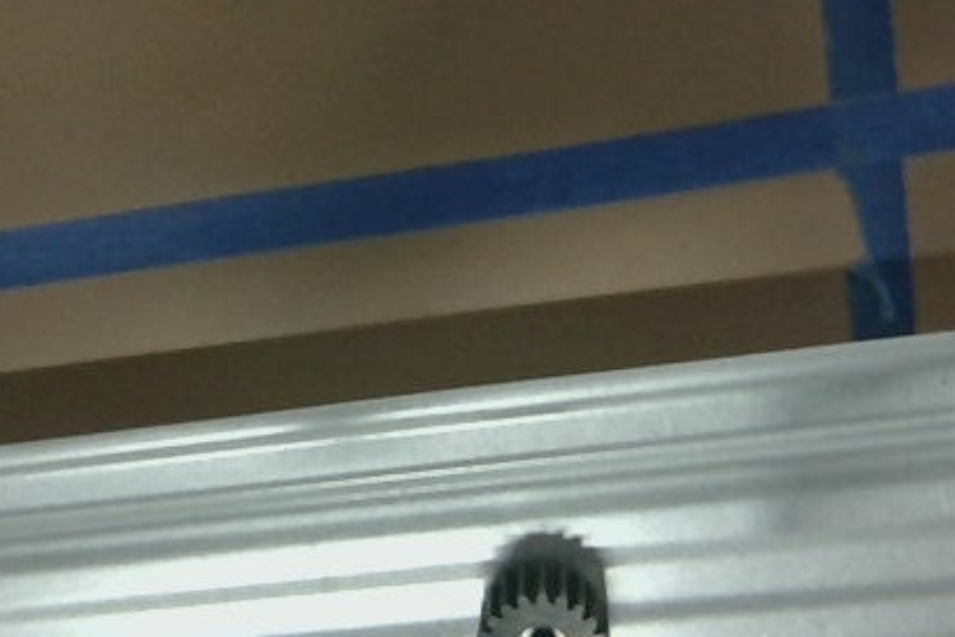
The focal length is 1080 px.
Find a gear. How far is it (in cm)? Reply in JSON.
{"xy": [542, 626], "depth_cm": 17.3}
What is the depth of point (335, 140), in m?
0.17
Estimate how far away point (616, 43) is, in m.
0.17
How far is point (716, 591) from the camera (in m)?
0.18
